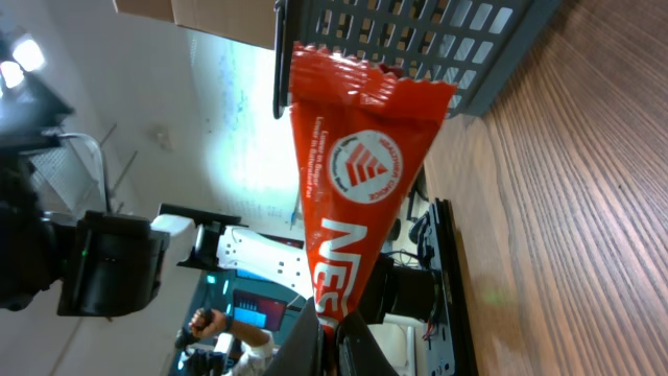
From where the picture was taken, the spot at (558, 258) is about 28 cm away.
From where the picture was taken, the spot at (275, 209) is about 446 cm away.
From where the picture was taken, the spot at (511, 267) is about 34 cm away.
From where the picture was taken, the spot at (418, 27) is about 34 cm away.
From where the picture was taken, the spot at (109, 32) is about 291 cm away.
